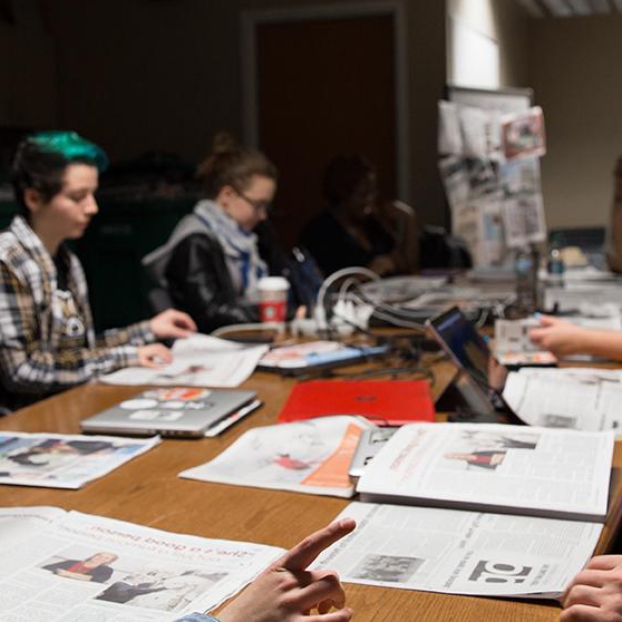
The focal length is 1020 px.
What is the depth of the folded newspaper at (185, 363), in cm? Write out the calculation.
Edges: (103, 376), (247, 379)
Actual size: about 33.3 cm
Size in pixels = sqrt((247 - 103)^2 + (379 - 376)^2) = 144 px
Depth = focal length * actual size / size in pixels = 1020 * 33.3 / 144 = 235.9 cm
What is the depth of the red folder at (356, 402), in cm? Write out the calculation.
Edges: (283, 403), (434, 402)
Actual size: about 28.9 cm
Size in pixels = sqrt((434 - 283)^2 + (403 - 402)^2) = 151 px
Depth = focal length * actual size / size in pixels = 1020 * 28.9 / 151 = 195.2 cm
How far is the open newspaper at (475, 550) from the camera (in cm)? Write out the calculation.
Edges: (337, 541), (586, 563)
Actual size: about 28.7 cm
Size in pixels = sqrt((586 - 337)^2 + (563 - 541)^2) = 250 px
Depth = focal length * actual size / size in pixels = 1020 * 28.7 / 250 = 117.1 cm
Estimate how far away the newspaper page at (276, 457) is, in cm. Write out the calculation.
Edges: (179, 474), (353, 490)
Actual size: about 27.1 cm
Size in pixels = sqrt((353 - 179)^2 + (490 - 474)^2) = 175 px
Depth = focal length * actual size / size in pixels = 1020 * 27.1 / 175 = 158.0 cm
